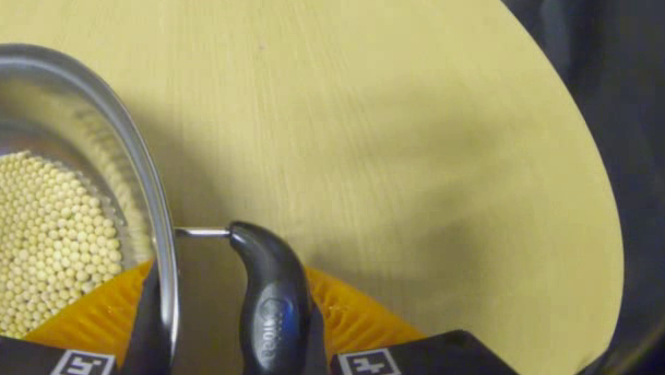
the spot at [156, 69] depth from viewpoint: 8.3 in
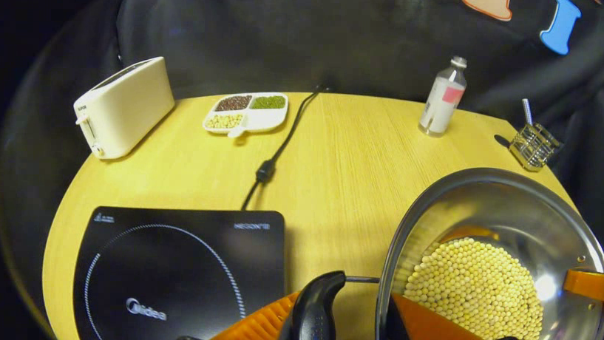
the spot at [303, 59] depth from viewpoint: 20.1 in
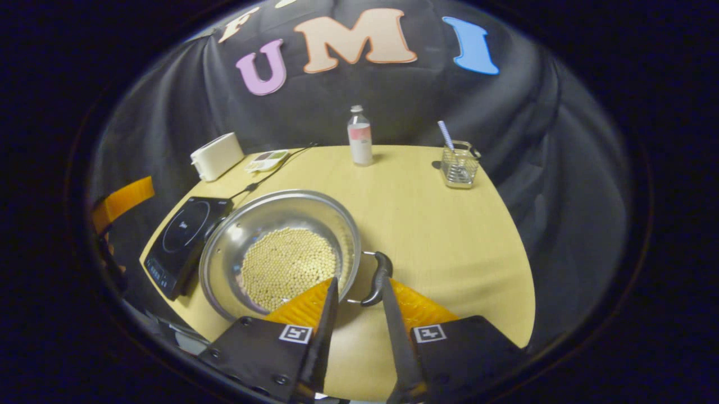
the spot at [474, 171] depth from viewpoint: 14.0 in
